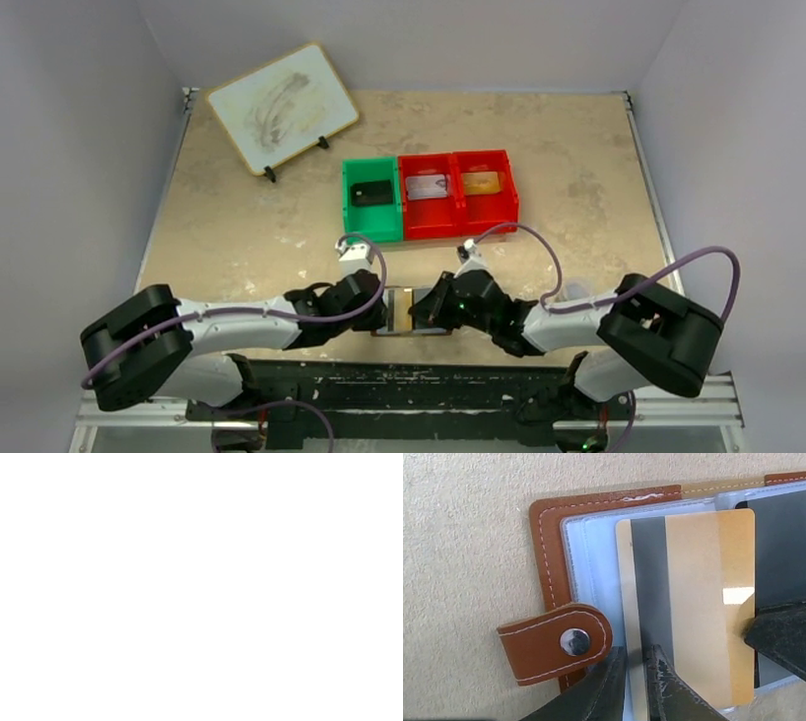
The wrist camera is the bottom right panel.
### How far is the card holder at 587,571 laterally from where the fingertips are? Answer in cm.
left 1.6 cm

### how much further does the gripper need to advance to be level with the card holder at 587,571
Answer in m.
roughly 0.017 m

